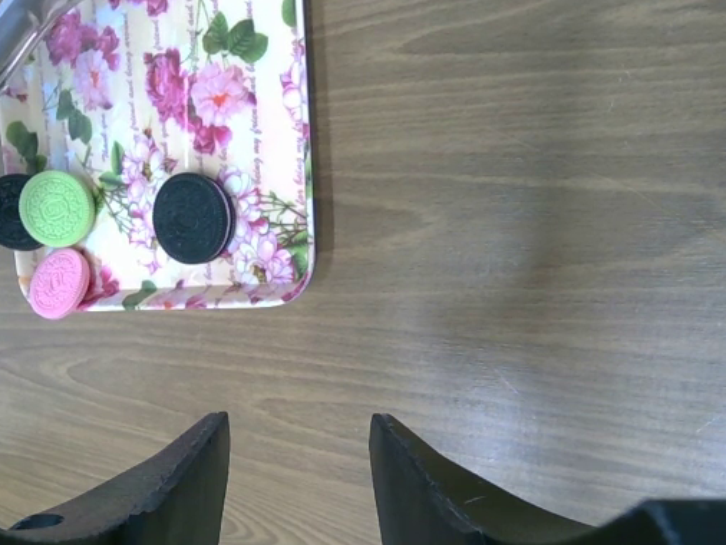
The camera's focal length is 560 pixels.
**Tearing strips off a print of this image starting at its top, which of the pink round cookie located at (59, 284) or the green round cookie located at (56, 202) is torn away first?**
the green round cookie

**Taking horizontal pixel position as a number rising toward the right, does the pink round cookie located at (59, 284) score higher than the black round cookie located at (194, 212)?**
no

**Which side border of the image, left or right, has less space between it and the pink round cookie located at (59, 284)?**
left

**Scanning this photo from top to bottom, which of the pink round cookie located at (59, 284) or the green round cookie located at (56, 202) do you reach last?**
the pink round cookie

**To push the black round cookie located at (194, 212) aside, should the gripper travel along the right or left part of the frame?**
left

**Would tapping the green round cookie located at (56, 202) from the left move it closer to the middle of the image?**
yes

